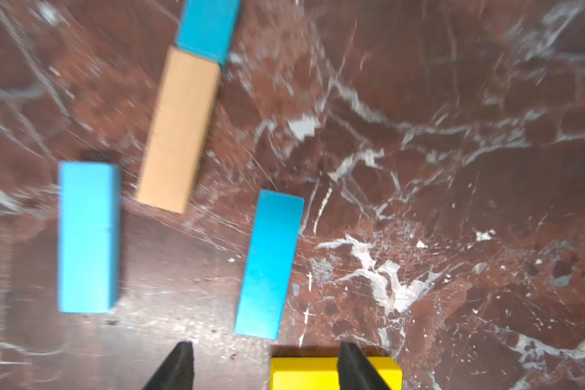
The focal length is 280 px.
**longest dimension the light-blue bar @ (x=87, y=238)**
8.8 centimeters

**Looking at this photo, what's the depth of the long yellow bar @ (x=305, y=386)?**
18.8 centimeters

